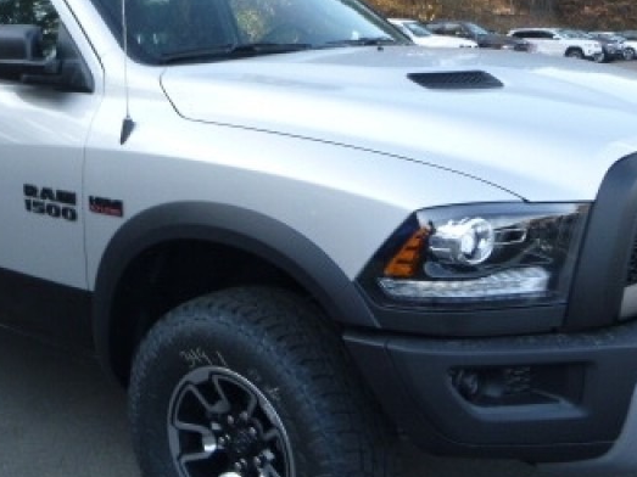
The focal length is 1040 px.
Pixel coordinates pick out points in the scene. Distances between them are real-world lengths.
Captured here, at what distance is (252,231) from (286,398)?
45cm

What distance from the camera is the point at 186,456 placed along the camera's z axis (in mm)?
3125

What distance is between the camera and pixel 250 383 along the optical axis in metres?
2.85

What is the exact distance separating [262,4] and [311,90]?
114 centimetres

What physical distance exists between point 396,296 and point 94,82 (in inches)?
52.1

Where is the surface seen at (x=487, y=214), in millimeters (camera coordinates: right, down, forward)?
(409, -59, 2541)

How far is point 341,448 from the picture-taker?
2.72 metres

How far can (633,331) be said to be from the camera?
2649 mm

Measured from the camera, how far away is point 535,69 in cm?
342

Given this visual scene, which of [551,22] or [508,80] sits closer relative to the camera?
[508,80]

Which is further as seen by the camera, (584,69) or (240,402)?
(584,69)

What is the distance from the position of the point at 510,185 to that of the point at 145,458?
1.42m

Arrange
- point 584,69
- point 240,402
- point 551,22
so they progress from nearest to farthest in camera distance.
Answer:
point 240,402
point 584,69
point 551,22

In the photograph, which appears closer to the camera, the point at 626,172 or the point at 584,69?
the point at 626,172

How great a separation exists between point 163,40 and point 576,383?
178cm

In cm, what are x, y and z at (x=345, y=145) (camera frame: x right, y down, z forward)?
(7, -25, 272)

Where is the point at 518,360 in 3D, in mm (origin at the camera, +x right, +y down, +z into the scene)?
(476, 291, 2538)

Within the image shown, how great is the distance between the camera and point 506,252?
2559 millimetres

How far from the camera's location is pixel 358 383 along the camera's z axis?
279 centimetres

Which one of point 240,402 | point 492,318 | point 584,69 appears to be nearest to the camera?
point 492,318

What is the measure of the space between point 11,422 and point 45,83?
1.61 metres

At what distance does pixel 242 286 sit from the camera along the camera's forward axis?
305cm

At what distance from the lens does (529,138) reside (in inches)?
105
